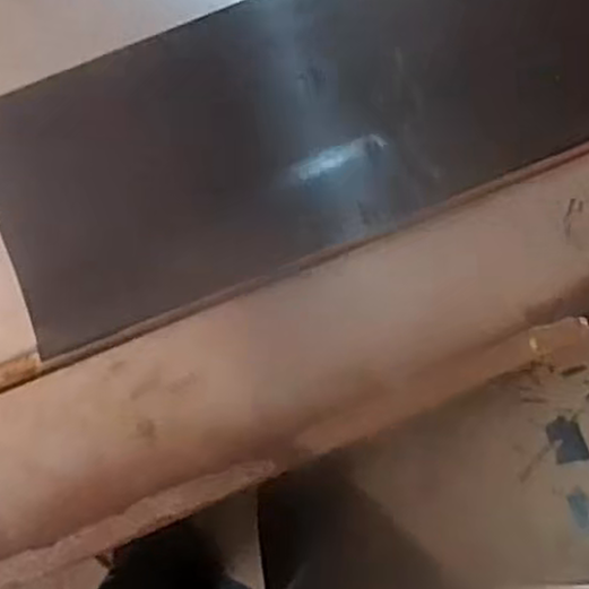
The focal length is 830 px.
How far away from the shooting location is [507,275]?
0.55 m

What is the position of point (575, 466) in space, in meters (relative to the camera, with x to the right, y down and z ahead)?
(0.444, 0.264, 1.408)

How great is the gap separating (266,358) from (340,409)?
0.194 ft

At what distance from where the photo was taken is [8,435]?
54.5 cm

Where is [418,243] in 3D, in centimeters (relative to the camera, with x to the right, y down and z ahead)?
(7.9, -3.4, 54.1)

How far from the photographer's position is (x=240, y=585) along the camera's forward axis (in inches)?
52.72

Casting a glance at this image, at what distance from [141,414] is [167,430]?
0.02 metres

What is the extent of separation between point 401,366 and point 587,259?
5.55 inches

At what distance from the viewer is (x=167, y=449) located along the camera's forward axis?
550 millimetres

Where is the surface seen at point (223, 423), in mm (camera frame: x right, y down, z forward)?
(-47, 81, 556)

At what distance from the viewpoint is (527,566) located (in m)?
1.41

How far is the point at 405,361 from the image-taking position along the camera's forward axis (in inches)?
21.86

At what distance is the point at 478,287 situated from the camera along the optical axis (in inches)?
21.52

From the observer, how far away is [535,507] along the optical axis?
140.7 cm

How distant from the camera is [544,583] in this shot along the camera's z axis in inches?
55.93
